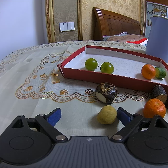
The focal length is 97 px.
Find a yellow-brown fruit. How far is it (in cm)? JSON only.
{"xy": [107, 114], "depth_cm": 12.9}
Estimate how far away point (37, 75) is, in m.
0.253
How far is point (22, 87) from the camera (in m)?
0.208
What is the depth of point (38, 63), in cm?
32.3
